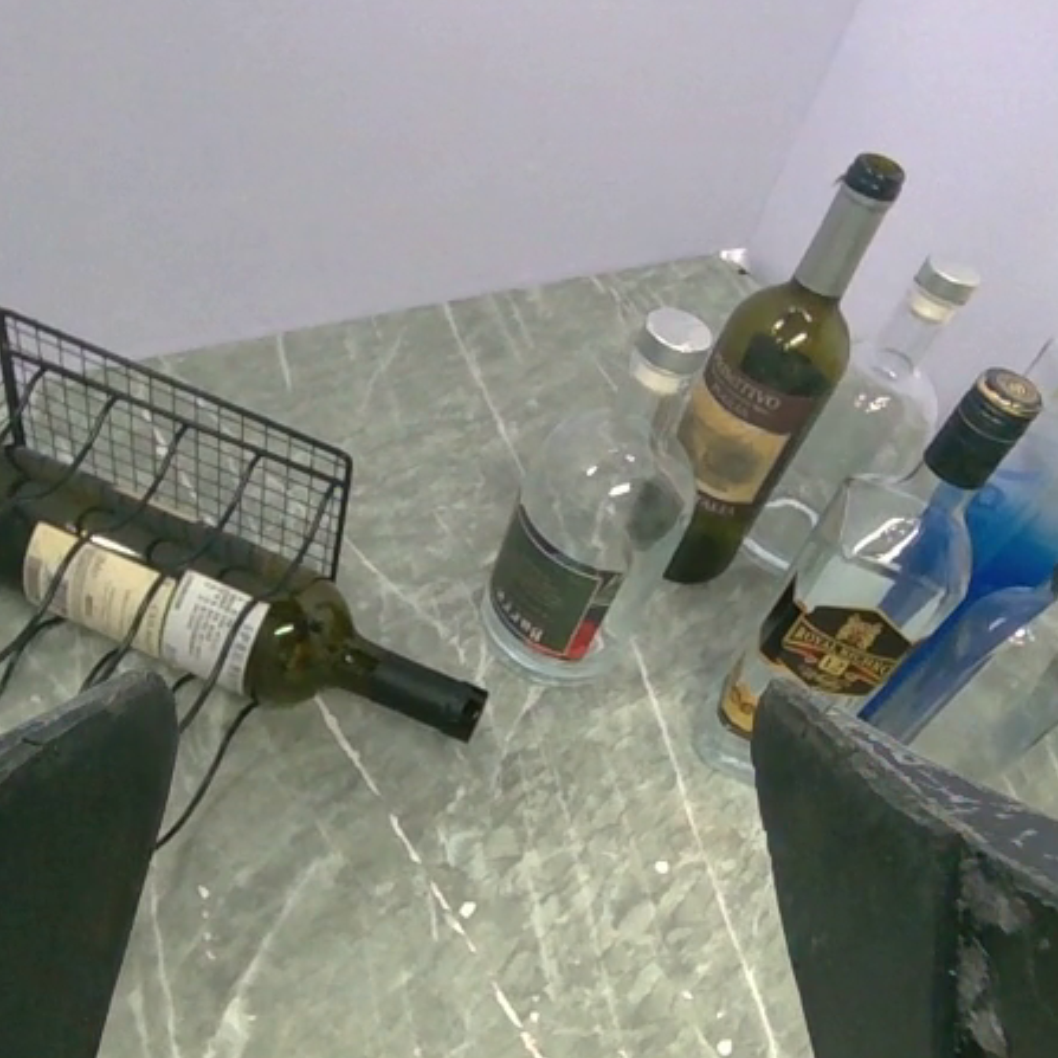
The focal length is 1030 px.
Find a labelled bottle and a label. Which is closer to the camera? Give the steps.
Labelled bottle: at (876, 581), depth ≈ 47.3 cm
Label: at (550, 592), depth ≈ 55.6 cm
Depths: 47.3 < 55.6
Closer to the camera: labelled bottle
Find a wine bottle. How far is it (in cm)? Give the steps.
Location: (159, 581)
Edges: (186, 669), (242, 541)
Span in pixels = √((242 − 186)² + (669 − 541)²) = 140 px
Actual span ≈ 7.1 cm
Depth = focal length × actual span ÷ span in pixels = 1030 × 7.1 ÷ 140 = 52.2 cm
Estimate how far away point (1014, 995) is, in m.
0.075
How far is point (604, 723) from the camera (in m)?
0.608
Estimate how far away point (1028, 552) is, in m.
0.520
